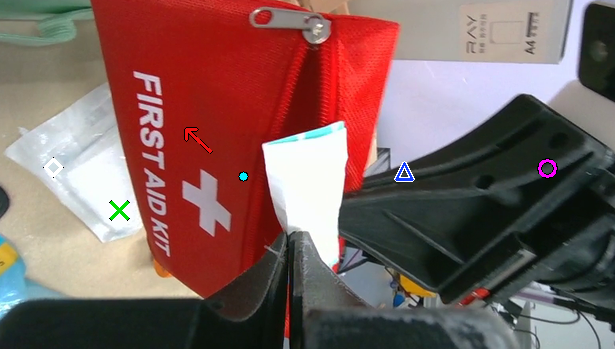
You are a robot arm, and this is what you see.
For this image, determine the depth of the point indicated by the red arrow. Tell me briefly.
Approximately 6.2 inches.
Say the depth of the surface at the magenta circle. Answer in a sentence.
The depth is 5.4 inches.
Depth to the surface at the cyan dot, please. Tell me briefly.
Depth: 5.9 inches.
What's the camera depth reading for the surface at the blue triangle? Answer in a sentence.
I'd say 6.6 inches.
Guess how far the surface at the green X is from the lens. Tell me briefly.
Depth: 11.0 inches.
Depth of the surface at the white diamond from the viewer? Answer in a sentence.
I'd estimate 9.5 inches.
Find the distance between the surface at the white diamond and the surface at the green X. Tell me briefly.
About 2.2 inches, straight-line.
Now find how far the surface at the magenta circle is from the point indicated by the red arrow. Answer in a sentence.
That's roughly 6.2 inches.
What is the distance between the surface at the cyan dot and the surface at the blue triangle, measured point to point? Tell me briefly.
Somewhere around 3.1 inches.
